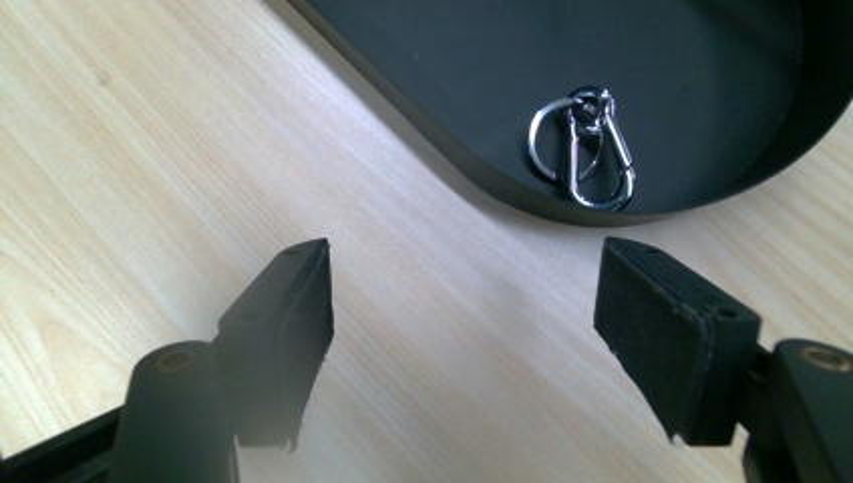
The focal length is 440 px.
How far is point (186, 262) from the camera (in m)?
0.167
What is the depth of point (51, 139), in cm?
17.8
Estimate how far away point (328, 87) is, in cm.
17.2
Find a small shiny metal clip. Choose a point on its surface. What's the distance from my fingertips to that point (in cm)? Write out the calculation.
Where the fingertips would meet: pixel (460, 266), depth: about 11.2 cm
Small shiny metal clip: pixel (588, 107), depth: about 15.8 cm
Forward = object depth - fingertip depth = 15.8 - 11.2 = 4.6 cm
Right of the fingertips: about 5.0 cm
Down from the fingertips: about -5.5 cm
Distance = sqrt(forward^2 + right^2 + down^2) = sqrt(4.6^2 + 5.0^2 + (-5.5)^2) = 8.7 cm
